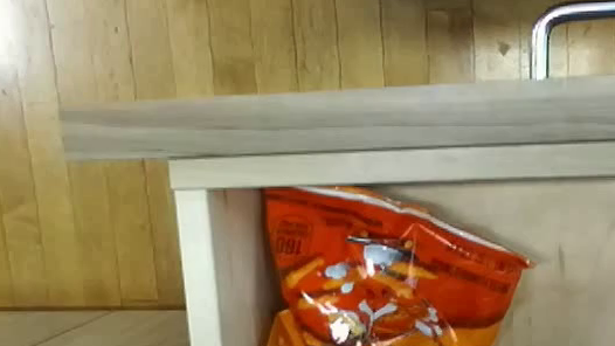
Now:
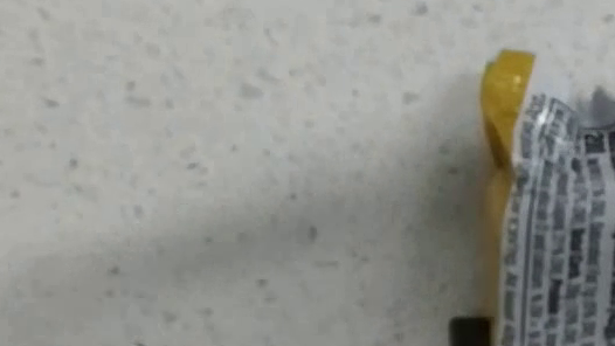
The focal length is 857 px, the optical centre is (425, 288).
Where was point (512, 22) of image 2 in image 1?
out of view
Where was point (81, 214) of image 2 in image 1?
out of view
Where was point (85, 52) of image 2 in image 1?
out of view
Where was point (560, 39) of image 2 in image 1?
out of view
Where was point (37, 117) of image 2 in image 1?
out of view
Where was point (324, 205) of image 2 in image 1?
out of view
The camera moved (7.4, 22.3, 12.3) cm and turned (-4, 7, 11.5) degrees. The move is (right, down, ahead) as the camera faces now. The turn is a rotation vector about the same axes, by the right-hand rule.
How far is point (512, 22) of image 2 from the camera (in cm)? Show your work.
Same point in image 1: out of view, so can't triangulate
Estimated depth ≈ 16.6 cm
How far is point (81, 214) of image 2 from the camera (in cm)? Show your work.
Same point in image 1: out of view, so can't triangulate
Estimated depth ≈ 17.8 cm
